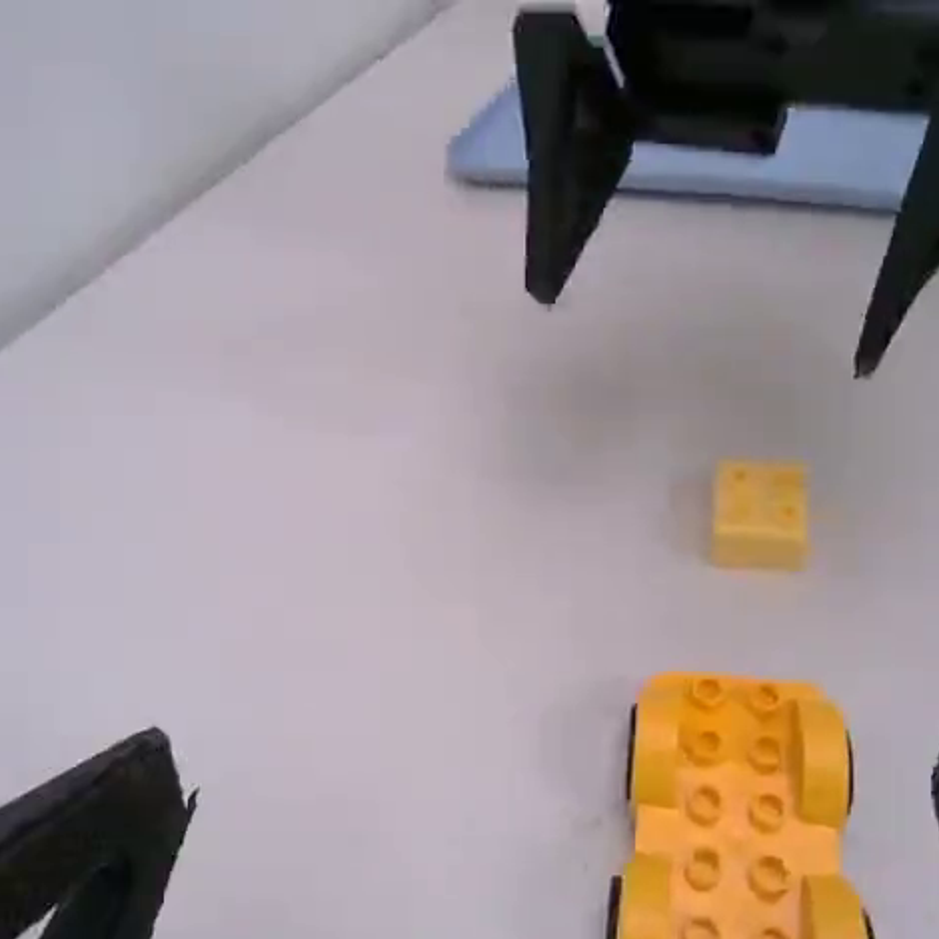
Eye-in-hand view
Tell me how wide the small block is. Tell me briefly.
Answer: The small block is approximately 33 mm in width.
